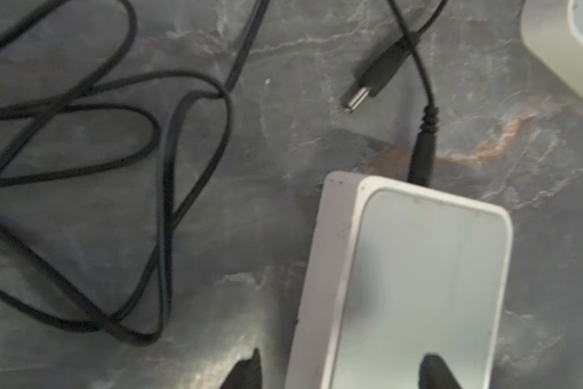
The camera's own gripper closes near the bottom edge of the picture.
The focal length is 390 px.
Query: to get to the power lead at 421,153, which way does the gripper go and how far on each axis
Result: To touch the power lead at 421,153, the robot must shift its gripper 34 mm to the right, 27 mm up and 64 mm forward.
